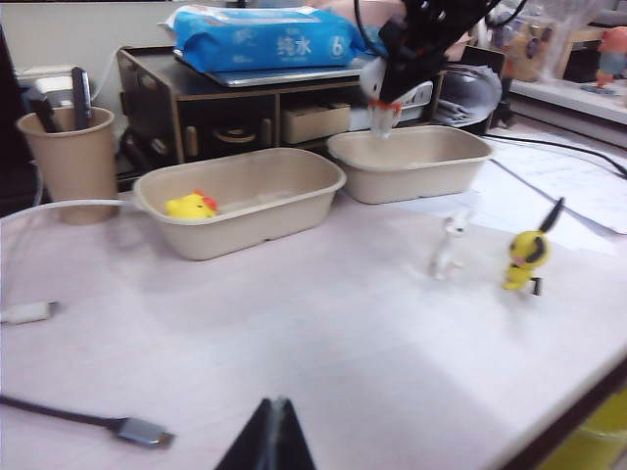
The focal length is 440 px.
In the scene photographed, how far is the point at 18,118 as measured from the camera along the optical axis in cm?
38.7

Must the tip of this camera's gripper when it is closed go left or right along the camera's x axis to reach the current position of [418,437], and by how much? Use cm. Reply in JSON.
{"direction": "right", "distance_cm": 6.3}

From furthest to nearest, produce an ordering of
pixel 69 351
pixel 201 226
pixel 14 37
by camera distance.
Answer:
pixel 14 37 > pixel 201 226 > pixel 69 351

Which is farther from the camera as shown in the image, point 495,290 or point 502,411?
point 495,290

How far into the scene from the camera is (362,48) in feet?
1.689

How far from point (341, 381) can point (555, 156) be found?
0.520 metres

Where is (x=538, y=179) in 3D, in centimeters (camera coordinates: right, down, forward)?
(27.2, -7.1, 56.1)

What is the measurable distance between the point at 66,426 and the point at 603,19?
1.107 m

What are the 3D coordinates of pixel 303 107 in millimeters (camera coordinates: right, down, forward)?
(-21, -149, 513)

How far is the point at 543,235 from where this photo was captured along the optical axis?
34.0 centimetres

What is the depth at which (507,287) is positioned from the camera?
36.4cm

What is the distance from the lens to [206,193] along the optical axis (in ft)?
1.438

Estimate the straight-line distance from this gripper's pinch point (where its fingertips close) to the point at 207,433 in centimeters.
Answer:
17.3

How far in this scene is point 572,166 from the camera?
1.977 ft

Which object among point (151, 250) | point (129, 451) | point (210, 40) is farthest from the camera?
point (210, 40)

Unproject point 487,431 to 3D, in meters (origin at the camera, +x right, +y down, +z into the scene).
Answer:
(0.094, 0.111, 0.253)

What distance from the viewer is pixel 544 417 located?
10.44 inches

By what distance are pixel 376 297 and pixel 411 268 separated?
5.3cm

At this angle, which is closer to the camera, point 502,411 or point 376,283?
point 502,411

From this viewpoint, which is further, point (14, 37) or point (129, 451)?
point (14, 37)

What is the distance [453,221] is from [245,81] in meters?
0.241

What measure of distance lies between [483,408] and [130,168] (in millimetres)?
458

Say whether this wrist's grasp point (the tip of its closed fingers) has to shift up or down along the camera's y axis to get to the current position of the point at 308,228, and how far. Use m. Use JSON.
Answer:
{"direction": "up", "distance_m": 0.045}

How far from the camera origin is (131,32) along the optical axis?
574mm

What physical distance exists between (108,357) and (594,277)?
387 mm

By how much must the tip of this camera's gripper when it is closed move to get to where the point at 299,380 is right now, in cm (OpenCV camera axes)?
(-0.5, 5.2, 18.2)

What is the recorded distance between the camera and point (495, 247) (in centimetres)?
42.1
